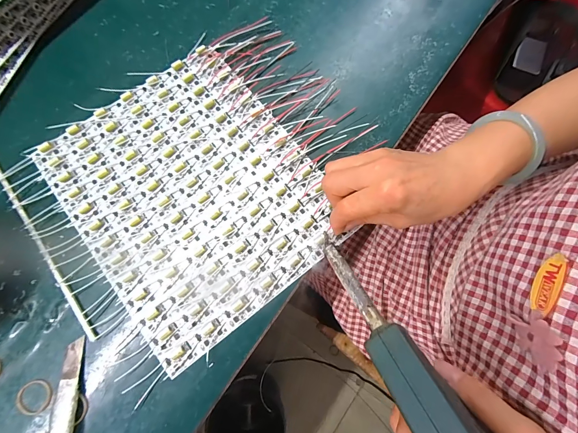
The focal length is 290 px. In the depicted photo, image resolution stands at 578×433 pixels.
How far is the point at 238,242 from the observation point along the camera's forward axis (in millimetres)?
298

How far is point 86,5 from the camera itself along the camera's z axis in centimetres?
36.7

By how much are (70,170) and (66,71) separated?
13.1cm

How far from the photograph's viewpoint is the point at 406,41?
0.355 metres

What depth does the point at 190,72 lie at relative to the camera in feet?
1.133

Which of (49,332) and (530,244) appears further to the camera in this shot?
(49,332)

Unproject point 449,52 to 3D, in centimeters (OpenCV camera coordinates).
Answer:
(19.6, -19.9, 35.0)

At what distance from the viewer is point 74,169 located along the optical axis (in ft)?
1.030

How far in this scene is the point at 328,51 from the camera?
0.349 m

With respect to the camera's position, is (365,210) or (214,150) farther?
(214,150)

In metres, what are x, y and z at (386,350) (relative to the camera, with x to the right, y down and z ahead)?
(0.060, 0.083, 0.176)

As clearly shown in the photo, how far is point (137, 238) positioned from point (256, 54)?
0.254 meters

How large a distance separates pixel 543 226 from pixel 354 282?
146 mm

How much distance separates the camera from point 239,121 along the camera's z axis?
1.083ft

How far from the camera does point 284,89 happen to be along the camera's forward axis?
342 mm

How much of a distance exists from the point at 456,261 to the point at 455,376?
6.13 inches

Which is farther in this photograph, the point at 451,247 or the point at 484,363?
the point at 451,247

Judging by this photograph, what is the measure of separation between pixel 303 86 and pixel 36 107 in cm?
31.0

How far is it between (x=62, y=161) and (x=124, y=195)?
8.3 centimetres

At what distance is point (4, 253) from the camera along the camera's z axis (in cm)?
29.9

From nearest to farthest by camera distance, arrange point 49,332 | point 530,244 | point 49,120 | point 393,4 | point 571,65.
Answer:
point 530,244, point 49,332, point 49,120, point 393,4, point 571,65

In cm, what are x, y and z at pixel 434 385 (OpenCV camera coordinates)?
(7.9, 9.1, 15.5)

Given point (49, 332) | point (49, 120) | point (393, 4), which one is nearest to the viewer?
point (49, 332)
